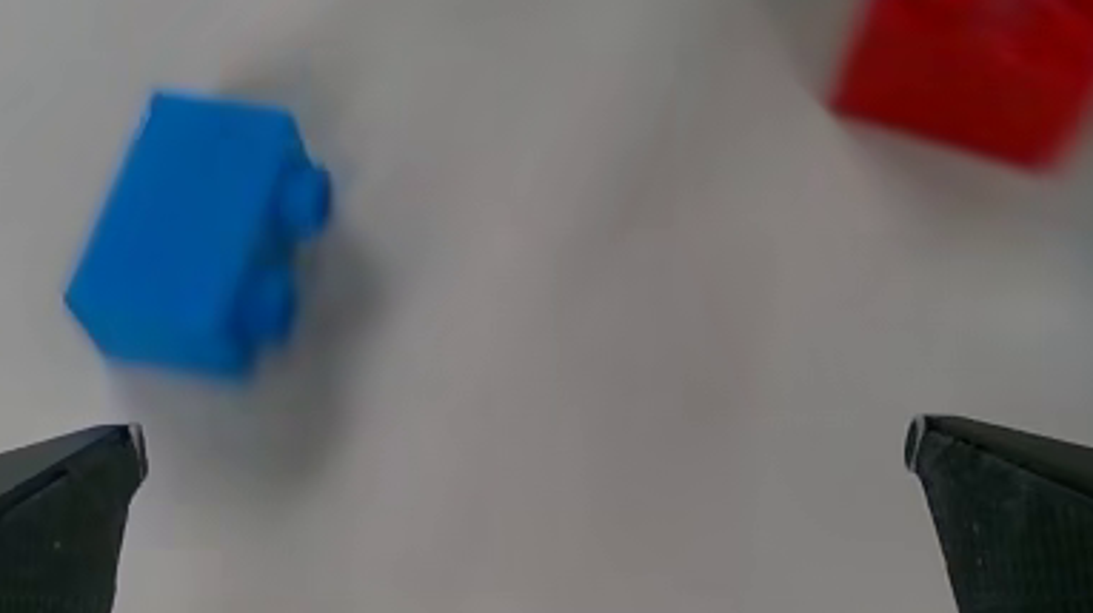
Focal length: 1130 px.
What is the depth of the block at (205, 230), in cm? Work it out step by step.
True size ≈ 3.4 cm
Opposite edges: (161, 367), (246, 104)
Apparent size = √((246 − 161)² + (367 − 104)²) = 276 px
Depth = focal length × true size / apparent size = 1130 × 3.4 / 276 = 13.9 cm
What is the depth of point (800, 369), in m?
0.14
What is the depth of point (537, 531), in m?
0.14
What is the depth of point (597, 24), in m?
0.17
